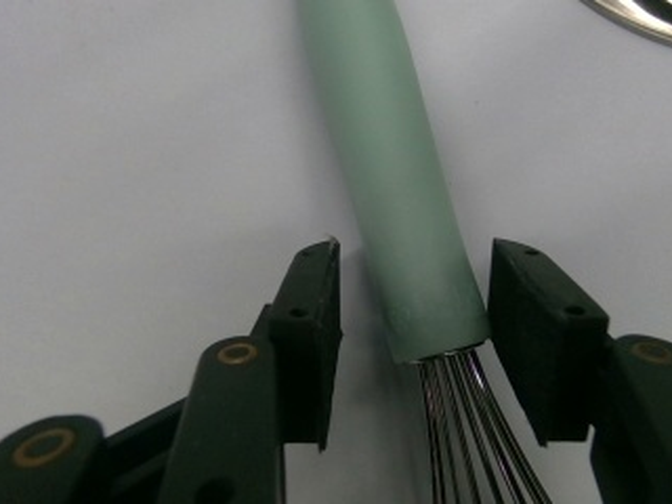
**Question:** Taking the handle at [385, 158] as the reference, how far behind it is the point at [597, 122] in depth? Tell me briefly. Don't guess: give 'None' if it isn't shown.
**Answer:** 1.3 inches more distance.

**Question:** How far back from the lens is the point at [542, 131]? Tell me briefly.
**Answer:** 4.8 inches.

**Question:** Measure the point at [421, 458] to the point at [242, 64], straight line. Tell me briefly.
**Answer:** roughly 4.6 inches

